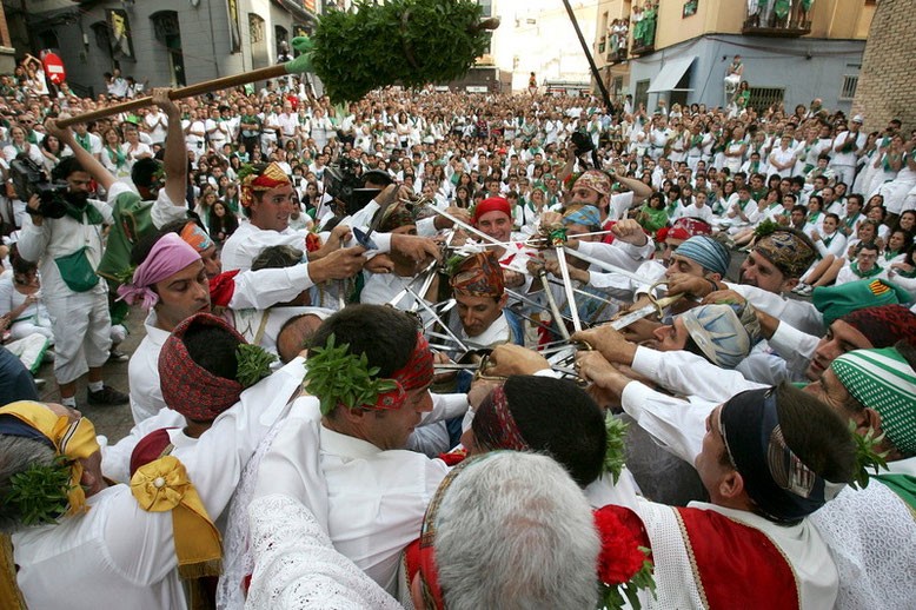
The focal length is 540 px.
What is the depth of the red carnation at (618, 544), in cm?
128.9
